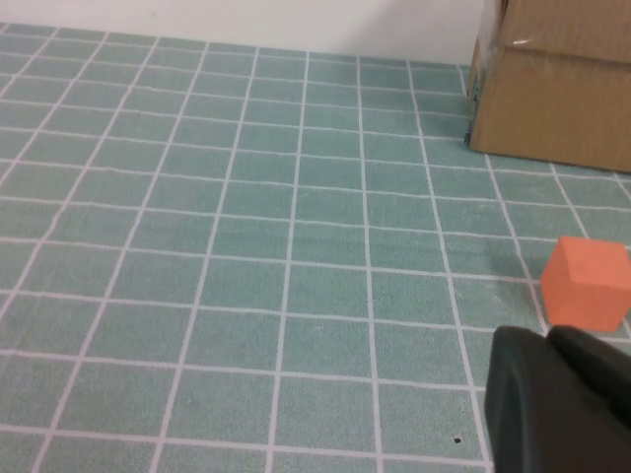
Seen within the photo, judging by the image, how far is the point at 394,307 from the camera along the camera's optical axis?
0.342 meters

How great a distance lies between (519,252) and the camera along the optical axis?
0.387 metres

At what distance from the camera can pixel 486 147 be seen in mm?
471

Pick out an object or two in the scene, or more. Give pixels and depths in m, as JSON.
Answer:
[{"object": "orange cube", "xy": [585, 286], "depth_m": 0.317}, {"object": "box", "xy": [552, 85], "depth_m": 0.430}]

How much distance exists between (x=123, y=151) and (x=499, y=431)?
39.3 centimetres

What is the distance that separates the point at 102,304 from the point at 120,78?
27.3 centimetres

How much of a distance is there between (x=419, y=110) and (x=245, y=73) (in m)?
0.163

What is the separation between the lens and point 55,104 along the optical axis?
1.596ft

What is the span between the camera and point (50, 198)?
0.397m

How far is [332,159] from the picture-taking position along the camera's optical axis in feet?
1.495

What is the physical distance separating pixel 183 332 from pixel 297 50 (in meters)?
0.376

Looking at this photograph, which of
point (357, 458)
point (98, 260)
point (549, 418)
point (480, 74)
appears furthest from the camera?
point (480, 74)

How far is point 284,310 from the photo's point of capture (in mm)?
334

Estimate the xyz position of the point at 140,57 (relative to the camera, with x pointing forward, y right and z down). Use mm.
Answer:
(560, -159, -179)

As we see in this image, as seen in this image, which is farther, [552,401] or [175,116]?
[175,116]

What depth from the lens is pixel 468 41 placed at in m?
0.587

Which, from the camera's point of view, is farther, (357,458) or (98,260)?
(98,260)

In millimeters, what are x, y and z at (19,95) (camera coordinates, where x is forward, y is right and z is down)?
(495, -240, -127)
